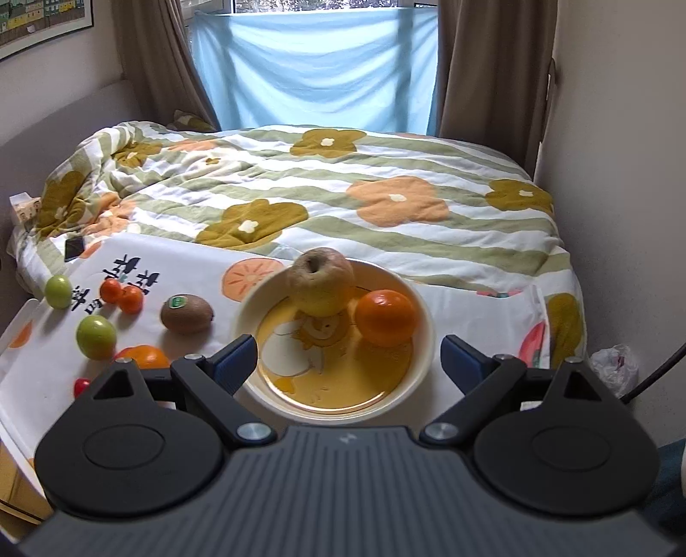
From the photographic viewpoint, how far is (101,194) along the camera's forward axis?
906 millimetres

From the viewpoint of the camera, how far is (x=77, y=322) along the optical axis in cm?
33.5

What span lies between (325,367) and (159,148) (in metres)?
1.36

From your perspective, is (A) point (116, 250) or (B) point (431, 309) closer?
(B) point (431, 309)

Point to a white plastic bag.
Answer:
(613, 373)

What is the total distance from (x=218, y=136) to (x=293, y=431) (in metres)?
1.47

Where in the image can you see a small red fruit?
(80, 386)

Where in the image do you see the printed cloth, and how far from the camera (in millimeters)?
[189,266], 424 millimeters

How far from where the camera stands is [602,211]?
723mm

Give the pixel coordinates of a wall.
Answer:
(622,172)

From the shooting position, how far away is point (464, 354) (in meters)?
0.11

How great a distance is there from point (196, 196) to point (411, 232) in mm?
700

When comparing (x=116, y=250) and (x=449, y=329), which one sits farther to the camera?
(x=116, y=250)

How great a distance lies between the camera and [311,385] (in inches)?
11.27

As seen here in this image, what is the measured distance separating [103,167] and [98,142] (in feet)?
0.36

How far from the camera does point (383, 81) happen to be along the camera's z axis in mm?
1371

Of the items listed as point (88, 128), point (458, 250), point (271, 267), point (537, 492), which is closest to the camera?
point (537, 492)

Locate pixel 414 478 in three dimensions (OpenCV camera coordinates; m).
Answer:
(0.012, 0.036, 0.045)

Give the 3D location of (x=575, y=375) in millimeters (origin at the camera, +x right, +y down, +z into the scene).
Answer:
(67, 32, 71)

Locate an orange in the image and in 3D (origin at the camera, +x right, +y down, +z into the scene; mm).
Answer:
(386,317), at (37, 49, 290)

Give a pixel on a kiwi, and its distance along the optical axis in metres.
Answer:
(187, 314), 0.318 metres

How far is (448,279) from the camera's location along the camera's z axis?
636 mm

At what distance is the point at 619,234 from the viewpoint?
633 millimetres
